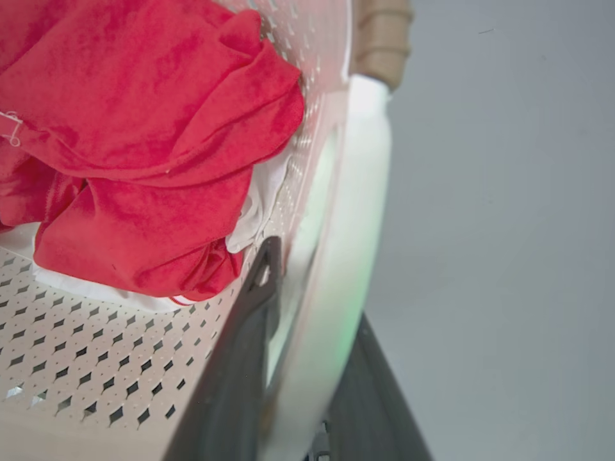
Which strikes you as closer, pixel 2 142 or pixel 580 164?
pixel 2 142

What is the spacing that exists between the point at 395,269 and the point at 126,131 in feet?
1.025

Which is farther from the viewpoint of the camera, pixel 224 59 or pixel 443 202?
pixel 443 202

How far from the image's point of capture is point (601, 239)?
1.268 feet

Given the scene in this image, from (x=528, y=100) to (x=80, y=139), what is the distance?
455 millimetres

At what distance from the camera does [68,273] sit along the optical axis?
18.4cm

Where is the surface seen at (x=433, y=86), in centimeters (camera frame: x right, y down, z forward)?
(14.9, -17.1, 38.0)

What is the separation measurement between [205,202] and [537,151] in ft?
1.316

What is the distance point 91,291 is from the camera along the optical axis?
0.208 m

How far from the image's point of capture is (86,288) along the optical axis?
208mm

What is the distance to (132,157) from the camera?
0.156 m

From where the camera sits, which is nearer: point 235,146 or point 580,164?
point 235,146

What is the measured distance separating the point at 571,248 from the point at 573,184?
0.252ft

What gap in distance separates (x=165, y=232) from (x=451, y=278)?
1.080ft

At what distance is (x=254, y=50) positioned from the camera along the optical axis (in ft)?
0.526

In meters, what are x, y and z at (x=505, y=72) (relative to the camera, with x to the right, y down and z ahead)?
(0.234, -0.188, 0.379)

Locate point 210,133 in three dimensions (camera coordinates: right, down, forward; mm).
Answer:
(-48, -48, 152)

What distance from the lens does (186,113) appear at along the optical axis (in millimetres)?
156

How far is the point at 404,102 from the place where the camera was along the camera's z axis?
15.01 inches

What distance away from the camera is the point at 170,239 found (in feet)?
0.550

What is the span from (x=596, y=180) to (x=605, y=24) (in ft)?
0.623
